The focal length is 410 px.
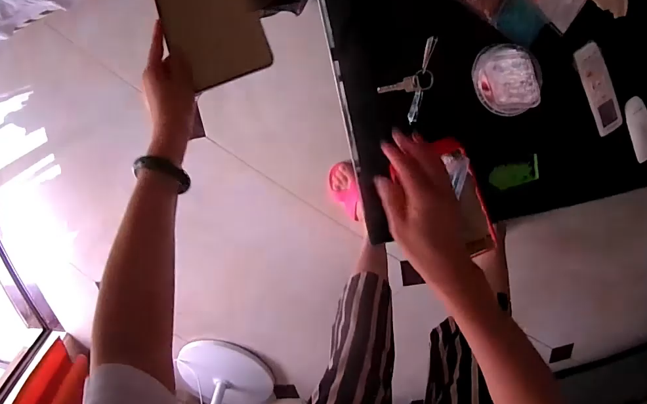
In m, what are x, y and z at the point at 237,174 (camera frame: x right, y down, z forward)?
(-0.237, -0.074, 1.104)

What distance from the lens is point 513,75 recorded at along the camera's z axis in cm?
47.7

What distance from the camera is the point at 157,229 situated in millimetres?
361

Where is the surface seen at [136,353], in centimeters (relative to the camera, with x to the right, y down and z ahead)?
(-16.9, 14.0, 32.1)

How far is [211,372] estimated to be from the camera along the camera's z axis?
1.42m

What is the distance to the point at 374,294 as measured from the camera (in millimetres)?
784

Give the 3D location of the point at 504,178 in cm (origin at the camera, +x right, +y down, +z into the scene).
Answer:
(29.3, -3.3, 61.0)

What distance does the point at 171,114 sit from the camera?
0.41 m

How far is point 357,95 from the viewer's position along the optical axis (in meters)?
0.58

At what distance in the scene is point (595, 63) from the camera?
496mm

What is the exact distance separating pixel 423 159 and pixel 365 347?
0.38 metres

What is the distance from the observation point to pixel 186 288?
1.30 meters

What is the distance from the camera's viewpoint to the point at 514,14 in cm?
48.6
